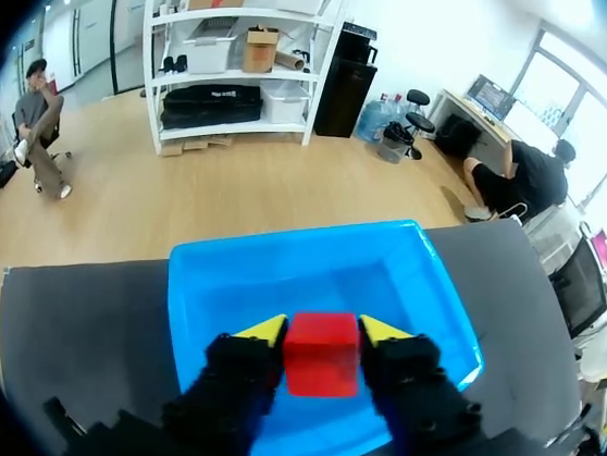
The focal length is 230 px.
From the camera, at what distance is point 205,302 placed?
18.7 cm

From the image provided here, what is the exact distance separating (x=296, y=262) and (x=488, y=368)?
0.978 ft

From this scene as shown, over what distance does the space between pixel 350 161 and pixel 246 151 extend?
30.46 inches

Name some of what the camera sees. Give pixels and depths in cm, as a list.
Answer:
- blue plastic box (292, 275): 21.8 cm
- red cube (322, 353): 8.3 cm

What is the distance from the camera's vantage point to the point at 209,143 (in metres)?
1.433

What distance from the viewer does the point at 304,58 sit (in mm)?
1289

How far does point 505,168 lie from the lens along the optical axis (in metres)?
1.190

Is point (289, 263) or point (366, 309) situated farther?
point (366, 309)

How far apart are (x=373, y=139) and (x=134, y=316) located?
2075 millimetres

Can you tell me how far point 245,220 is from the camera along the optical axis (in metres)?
1.160

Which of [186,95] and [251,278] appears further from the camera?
[186,95]

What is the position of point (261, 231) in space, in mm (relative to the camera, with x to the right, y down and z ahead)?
(-211, 16, 1141)

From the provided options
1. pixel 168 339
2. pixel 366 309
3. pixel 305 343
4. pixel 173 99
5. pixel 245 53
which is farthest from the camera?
pixel 173 99

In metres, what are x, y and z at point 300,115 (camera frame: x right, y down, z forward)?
(-0.032, -0.804, 1.508)

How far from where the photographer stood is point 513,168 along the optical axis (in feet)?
3.628

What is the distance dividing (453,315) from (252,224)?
3.521ft

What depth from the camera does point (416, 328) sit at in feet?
0.684

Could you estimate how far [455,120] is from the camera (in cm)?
195.4
